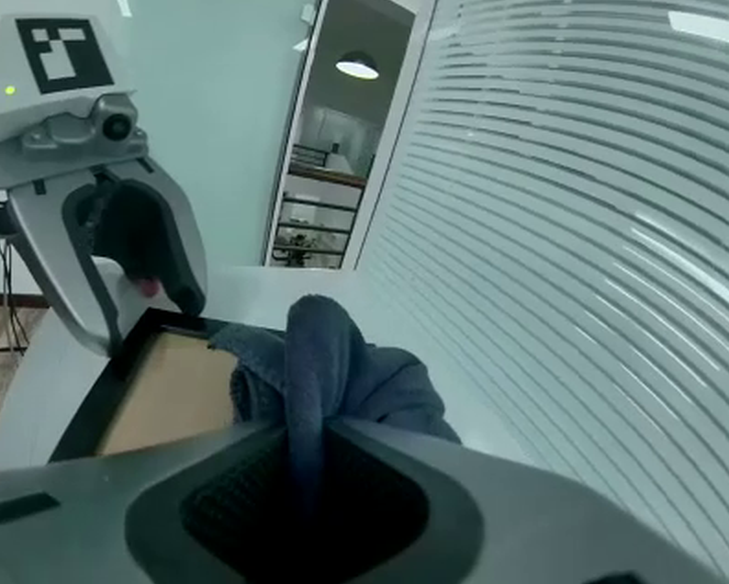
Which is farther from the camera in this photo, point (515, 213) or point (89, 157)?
point (515, 213)

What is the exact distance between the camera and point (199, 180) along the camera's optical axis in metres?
1.107

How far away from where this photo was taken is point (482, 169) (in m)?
0.408

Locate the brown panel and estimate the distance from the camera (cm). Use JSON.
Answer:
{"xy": [162, 392], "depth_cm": 11.1}

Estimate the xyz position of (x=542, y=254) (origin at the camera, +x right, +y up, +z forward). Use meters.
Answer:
(0.234, 0.047, 0.338)

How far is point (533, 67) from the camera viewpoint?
12.43 inches

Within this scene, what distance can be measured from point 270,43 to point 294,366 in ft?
4.874

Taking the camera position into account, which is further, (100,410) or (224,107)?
(224,107)

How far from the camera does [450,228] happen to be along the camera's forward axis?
0.459 meters

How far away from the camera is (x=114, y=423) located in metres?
0.086

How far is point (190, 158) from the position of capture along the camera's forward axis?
1036mm

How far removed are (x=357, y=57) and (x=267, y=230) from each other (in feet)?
7.604

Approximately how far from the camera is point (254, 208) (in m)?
1.318

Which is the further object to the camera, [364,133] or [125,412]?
[364,133]

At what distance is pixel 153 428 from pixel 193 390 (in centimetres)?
2.9

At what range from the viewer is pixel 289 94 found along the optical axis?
1116mm

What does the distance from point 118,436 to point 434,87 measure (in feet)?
2.121

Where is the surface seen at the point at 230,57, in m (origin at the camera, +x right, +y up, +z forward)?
(-0.552, 1.047, 0.900)
